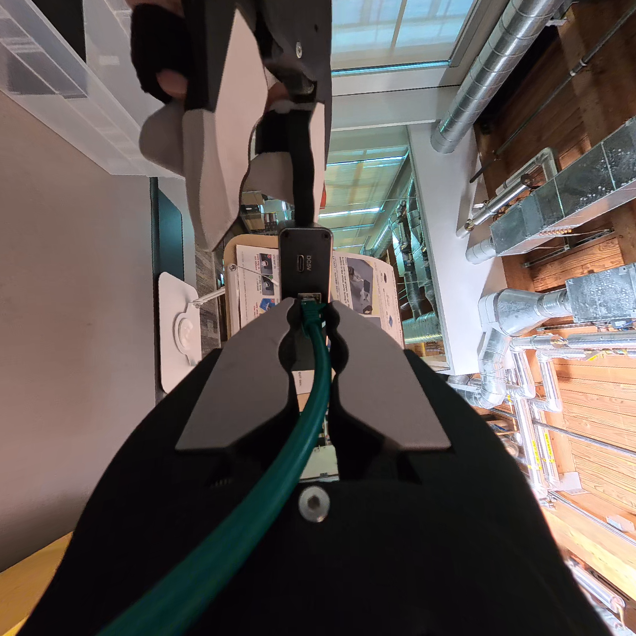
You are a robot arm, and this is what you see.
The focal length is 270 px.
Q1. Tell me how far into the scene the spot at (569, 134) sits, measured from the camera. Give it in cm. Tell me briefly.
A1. In this image, the depth of the spot at (569, 134) is roughly 237.1 centimetres.

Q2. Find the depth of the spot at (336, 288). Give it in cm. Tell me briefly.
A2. Relative to the camera, the spot at (336, 288) sits at a depth of 55.7 centimetres.

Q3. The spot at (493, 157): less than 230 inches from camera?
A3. Yes

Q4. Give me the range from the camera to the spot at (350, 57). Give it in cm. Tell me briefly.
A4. The range from the camera to the spot at (350, 57) is 274.7 centimetres.

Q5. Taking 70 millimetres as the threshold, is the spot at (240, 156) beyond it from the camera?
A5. Yes

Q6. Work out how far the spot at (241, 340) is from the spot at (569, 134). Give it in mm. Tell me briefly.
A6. The 3D distance between the spot at (241, 340) and the spot at (569, 134) comes to 3604 millimetres.

